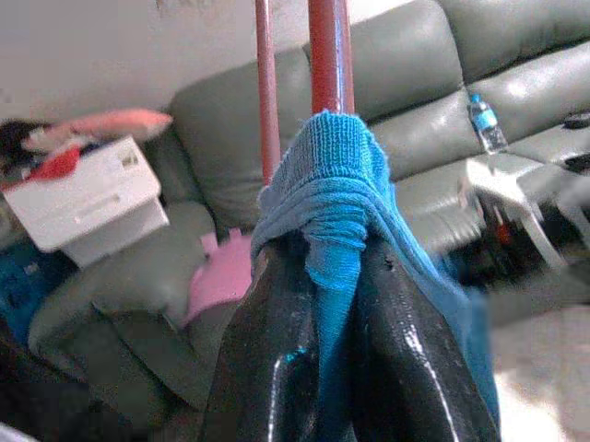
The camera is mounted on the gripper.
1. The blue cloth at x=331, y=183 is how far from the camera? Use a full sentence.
From the lens, the blue cloth at x=331, y=183 is about 7.3 cm away.
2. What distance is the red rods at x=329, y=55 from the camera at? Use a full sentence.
The image puts the red rods at x=329, y=55 at a depth of 9.7 cm.
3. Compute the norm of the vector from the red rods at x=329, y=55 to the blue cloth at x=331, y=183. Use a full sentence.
The actual distance between the red rods at x=329, y=55 and the blue cloth at x=331, y=183 is close to 4.3 cm.
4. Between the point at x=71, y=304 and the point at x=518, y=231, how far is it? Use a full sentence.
The point at x=71, y=304 lies at a distance from the point at x=518, y=231 of about 100.2 cm.
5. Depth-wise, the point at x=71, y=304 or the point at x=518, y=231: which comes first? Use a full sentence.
For the point at x=71, y=304 versus the point at x=518, y=231, closer to the camera is the point at x=518, y=231.
